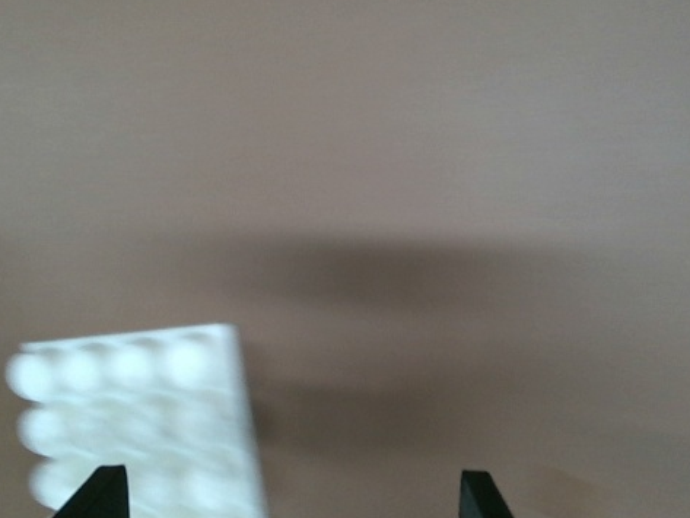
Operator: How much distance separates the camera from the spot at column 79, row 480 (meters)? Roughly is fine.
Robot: 0.29 m.
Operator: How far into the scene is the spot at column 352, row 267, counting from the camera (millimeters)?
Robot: 274 mm.
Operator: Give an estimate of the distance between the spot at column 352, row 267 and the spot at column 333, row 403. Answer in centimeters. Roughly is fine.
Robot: 7 cm.
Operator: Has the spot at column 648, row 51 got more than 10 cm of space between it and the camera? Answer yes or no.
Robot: Yes.
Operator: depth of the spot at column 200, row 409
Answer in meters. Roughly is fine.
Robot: 0.28 m.
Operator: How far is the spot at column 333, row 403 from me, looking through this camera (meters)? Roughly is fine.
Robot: 0.28 m.
